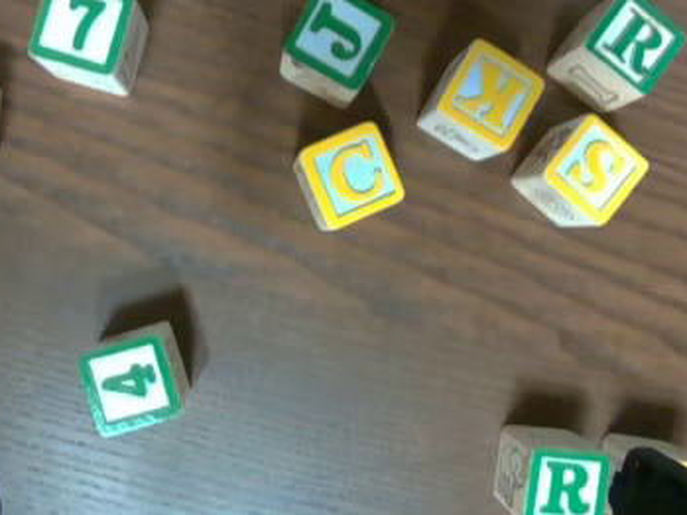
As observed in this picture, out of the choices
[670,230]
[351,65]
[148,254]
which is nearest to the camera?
[351,65]

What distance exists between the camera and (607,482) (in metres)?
0.239

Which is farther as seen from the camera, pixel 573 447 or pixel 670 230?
pixel 670 230

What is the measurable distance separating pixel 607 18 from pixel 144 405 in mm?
214

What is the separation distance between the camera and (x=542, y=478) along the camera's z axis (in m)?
0.236

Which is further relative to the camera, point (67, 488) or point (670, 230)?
point (670, 230)

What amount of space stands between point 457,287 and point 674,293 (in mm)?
92

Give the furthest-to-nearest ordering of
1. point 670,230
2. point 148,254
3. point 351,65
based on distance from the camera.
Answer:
point 670,230
point 148,254
point 351,65

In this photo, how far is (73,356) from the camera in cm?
24.1

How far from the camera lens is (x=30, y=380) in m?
0.239

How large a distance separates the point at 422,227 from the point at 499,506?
11.9 centimetres

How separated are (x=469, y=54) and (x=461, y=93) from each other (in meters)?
0.014

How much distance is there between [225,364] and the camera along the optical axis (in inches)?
9.80

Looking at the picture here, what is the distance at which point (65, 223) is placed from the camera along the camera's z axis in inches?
9.41

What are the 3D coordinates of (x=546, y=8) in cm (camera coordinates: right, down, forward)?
(8.1, -10.1, 26.4)

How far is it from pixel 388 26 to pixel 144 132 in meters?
0.100

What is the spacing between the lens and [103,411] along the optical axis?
0.214 m

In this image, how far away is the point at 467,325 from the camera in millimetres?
262

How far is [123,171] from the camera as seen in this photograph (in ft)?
0.793

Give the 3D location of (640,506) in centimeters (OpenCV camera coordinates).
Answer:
(4.1, 3.5, 9.2)

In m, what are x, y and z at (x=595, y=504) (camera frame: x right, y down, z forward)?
(0.091, 0.090, 0.239)

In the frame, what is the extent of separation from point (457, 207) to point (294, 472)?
0.409 ft

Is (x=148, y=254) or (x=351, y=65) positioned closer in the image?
(x=351, y=65)
